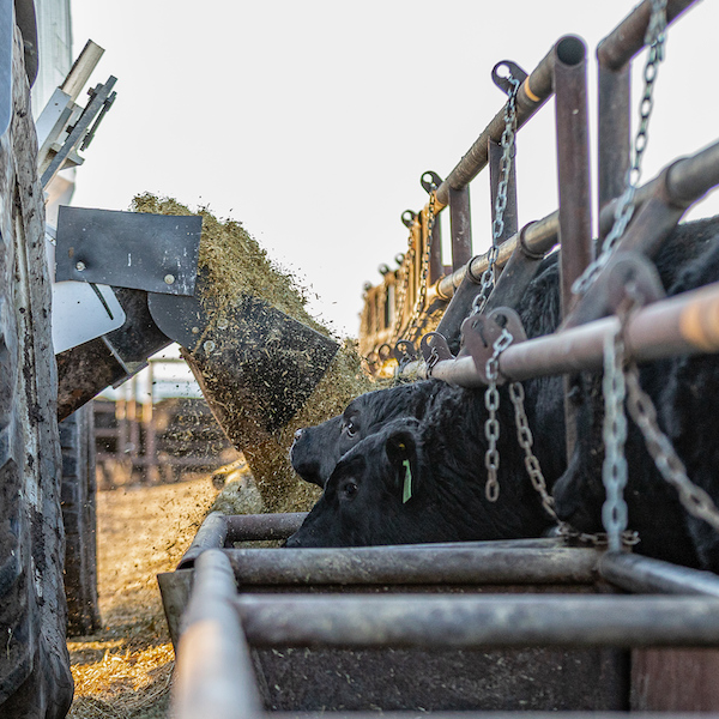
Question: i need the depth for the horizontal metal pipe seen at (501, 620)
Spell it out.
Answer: six feet

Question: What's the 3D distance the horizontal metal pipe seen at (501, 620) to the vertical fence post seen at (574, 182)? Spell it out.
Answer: four feet

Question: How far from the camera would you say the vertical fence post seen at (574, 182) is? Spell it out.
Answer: eight feet

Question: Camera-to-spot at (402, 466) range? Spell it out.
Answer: nine feet

